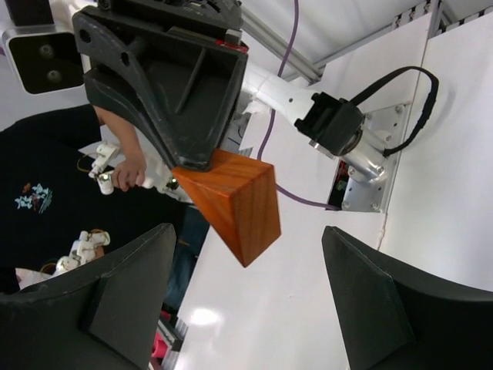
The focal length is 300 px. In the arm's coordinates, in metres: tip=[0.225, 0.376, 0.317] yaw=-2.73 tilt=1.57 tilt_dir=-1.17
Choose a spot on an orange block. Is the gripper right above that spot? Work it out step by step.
Orange block: pixel (235, 196)
Spot straight below the gripper: (246, 232)
Error right in the picture: about 0.023 m, after correcting for the viewing angle (in raw pixels, the point is left of the landing spot)
Error up in the picture: about -0.003 m
Picture right, in the arm's axes = (cos(yaw), sin(yaw)) = (cos(-2.73), sin(-2.73)) = (-0.916, -0.400)
Picture up, in the arm's axes = (-sin(yaw), cos(yaw)) = (0.400, -0.916)
Move = error right * picture right + error up * picture up = 0.023 * (-0.916, -0.400) + (-0.003) * (0.400, -0.916) = (-0.022, -0.006) m
New position = tip + move = (0.225, 0.376) + (-0.022, -0.006) = (0.203, 0.370) m
Length of the move = sqrt((-0.022)^2 + (-0.006)^2) = 0.023 m
Lined up (within 0.02 m)? 0.023 >= 0.02, so no
